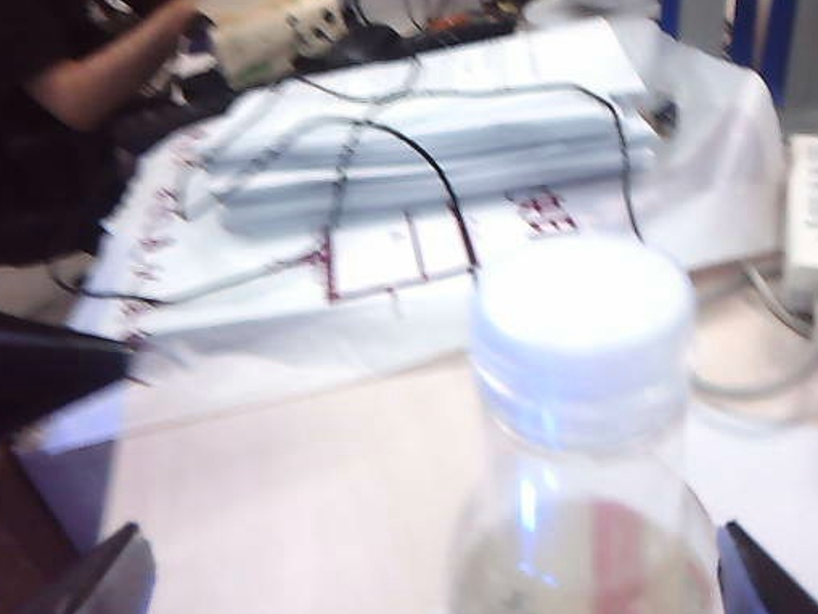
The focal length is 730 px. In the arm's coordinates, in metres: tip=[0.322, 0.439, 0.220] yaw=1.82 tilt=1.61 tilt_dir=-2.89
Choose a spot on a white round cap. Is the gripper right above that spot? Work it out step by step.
White round cap: at (580, 320)
Where the gripper would land: below the picture
Offset right in the picture ≈ 0.022 m
Offset up in the picture ≈ 0.034 m
Picture right, in the arm's axes = (cos(yaw), sin(yaw)) = (cos(1.82), sin(1.82)) = (-0.247, 0.969)
Picture up, in the arm's axes = (-sin(yaw), cos(yaw)) = (-0.969, -0.247)
Move = offset right · picture right + offset up · picture up = 0.022 · (-0.247, 0.969) + 0.034 · (-0.969, -0.247) = (-0.038, 0.013) m
Target = tip + move = (0.322, 0.439) + (-0.038, 0.013) = (0.284, 0.452) m
Length of the move = √((-0.038)² + 0.013²) = 0.040 m
Lined up (within 0.02 m)? 0.040 ≥ 0.02, so no
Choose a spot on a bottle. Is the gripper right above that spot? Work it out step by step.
Bottle: at (580, 539)
Where the gripper would land: below the picture
Offset right in the picture ≈ 0.022 m
Offset up in the picture ≈ 0.029 m
Picture right, in the arm's axes = (cos(yaw), sin(yaw)) = (cos(1.82), sin(1.82)) = (-0.247, 0.969)
Picture up, in the arm's axes = (-sin(yaw), cos(yaw)) = (-0.969, -0.247)
Move = offset right · picture right + offset up · picture up = 0.022 · (-0.247, 0.969) + 0.029 · (-0.969, -0.247) = (-0.034, 0.014) m
Target = tip + move = (0.322, 0.439) + (-0.034, 0.014) = (0.288, 0.453) m
Length of the move = √((-0.034)² + 0.014²) = 0.037 m
Lined up (within 0.02 m)? 0.037 ≥ 0.02, so no
